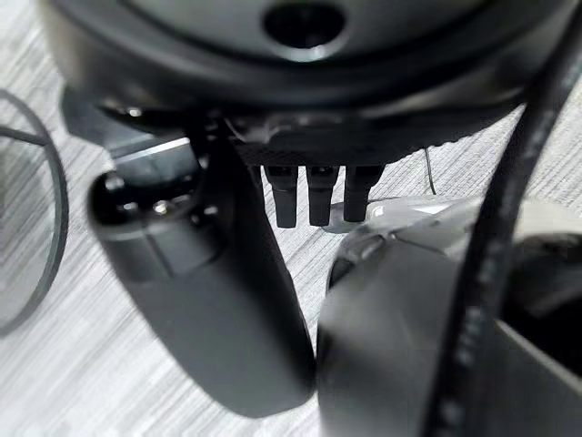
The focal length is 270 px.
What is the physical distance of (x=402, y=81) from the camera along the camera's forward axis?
0.158ft

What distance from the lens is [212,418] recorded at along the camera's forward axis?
2.079ft

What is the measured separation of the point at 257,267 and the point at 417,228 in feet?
0.24

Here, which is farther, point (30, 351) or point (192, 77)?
point (30, 351)

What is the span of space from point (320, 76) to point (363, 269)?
7.7cm

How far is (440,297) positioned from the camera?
67 mm

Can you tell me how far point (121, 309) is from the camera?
2.088 feet

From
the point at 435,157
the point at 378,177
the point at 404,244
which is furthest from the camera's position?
the point at 435,157

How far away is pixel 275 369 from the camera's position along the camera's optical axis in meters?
0.08

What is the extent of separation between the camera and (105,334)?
0.65 metres

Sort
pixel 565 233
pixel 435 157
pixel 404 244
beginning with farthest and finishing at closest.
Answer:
pixel 435 157 → pixel 404 244 → pixel 565 233

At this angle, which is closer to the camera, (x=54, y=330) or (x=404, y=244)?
(x=404, y=244)

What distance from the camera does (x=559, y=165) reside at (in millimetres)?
523

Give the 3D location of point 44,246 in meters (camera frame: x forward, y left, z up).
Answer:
(0.639, 0.576, -0.043)

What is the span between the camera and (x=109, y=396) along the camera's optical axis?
666 mm

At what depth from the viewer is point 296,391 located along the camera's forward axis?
0.09 m

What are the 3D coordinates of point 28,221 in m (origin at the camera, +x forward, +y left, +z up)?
(0.636, 0.610, 0.015)

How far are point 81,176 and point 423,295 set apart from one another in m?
0.74

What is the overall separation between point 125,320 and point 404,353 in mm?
733

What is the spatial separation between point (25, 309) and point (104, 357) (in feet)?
0.77

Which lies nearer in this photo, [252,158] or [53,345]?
[252,158]

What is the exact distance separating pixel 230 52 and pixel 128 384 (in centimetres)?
82.3

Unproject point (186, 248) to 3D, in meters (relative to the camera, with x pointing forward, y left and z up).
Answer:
(0.056, 0.021, -0.004)
